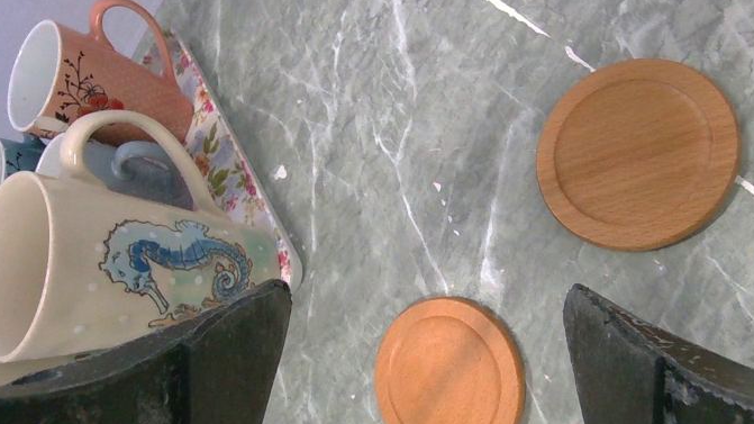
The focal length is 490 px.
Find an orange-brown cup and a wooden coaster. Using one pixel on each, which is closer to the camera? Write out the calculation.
Orange-brown cup: pixel (75, 78), depth ~ 32.8 cm
Wooden coaster: pixel (638, 145), depth ~ 22.2 cm
Comparison: 22.2 < 32.8
Closer to the camera: wooden coaster
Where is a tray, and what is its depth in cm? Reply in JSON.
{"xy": [211, 144], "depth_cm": 39.6}
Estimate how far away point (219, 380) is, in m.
0.10
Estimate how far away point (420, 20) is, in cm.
30.5
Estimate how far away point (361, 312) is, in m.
0.30
